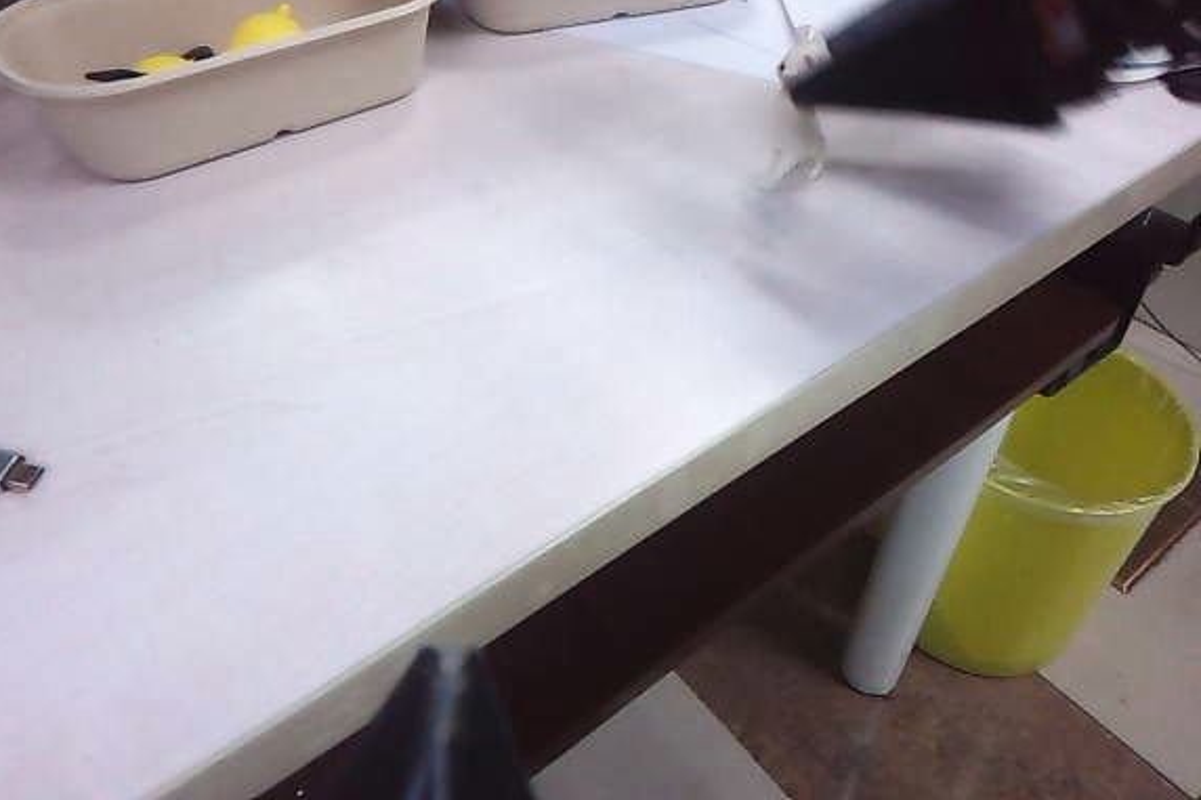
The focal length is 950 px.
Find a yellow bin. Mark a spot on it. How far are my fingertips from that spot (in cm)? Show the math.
Where the fingertips would meet: pixel (453, 680), depth ≈ 9.5 cm
Yellow bin: pixel (1065, 504), depth ≈ 83.1 cm
Forward = object depth - fingertip depth = 83.1 - 9.5 = 73.6 cm
Right of the fingertips ≈ 45.8 cm
Down from the fingertips ≈ 14.1 cm
Straight-line distance = √(forward² + right² + down²) = √(73.6² + 45.8² + 14.1²) = 87.8 cm
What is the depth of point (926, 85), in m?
0.302
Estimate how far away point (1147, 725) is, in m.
0.953
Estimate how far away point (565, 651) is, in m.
0.292
